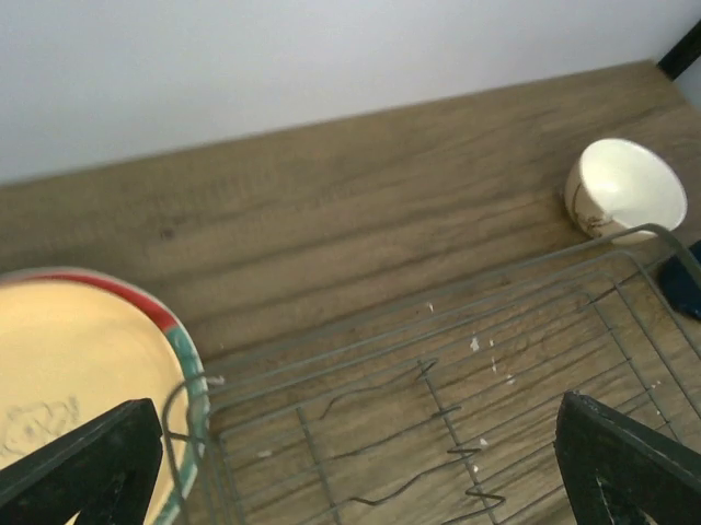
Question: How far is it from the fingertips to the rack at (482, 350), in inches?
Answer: The rack at (482, 350) is 13.0 in away.

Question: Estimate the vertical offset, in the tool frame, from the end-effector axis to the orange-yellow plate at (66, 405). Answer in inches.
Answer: Go 5.4 in down.

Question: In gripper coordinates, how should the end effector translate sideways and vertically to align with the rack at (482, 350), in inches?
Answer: Move 4.6 in right and 6.6 in down.

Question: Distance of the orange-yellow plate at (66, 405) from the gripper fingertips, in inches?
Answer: Around 11.3 in to the orange-yellow plate at (66, 405).

